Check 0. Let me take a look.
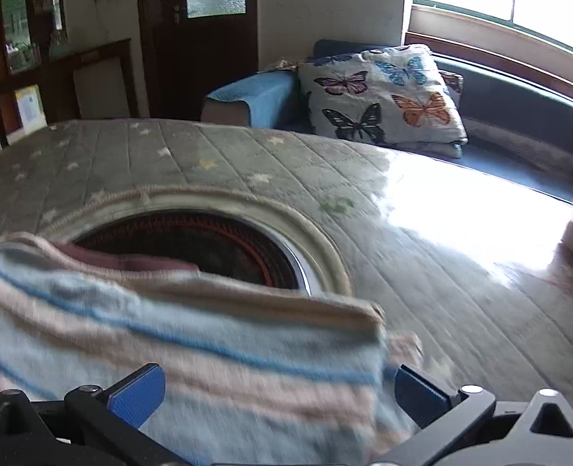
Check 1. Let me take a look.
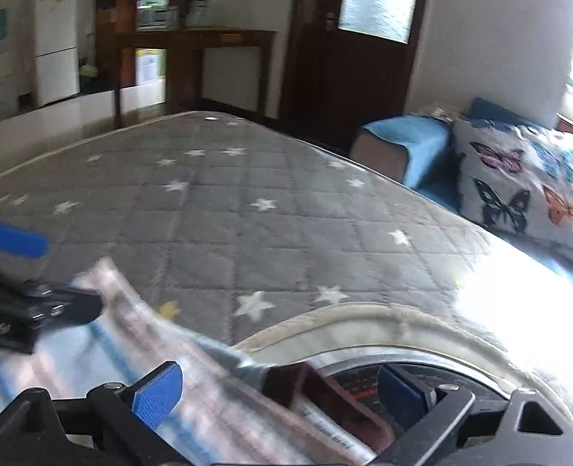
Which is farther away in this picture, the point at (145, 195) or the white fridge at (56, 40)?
The white fridge at (56, 40)
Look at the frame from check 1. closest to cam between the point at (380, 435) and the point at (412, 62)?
The point at (380, 435)
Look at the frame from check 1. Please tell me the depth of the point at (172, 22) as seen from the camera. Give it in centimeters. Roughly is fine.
196 cm
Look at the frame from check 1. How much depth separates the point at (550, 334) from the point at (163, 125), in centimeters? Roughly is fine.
29 cm
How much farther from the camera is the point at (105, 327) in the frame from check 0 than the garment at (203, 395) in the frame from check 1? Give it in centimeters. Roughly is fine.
4 cm
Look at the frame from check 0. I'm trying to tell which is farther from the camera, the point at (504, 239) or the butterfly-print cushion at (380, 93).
The butterfly-print cushion at (380, 93)
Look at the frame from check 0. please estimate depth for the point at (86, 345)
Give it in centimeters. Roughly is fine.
19 cm
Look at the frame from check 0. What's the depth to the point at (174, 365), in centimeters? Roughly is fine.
18 cm
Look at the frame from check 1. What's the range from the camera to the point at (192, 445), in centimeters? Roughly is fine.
13 cm
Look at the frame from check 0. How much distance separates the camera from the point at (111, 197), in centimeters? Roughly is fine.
35 cm
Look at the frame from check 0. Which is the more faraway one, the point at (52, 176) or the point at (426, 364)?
The point at (52, 176)
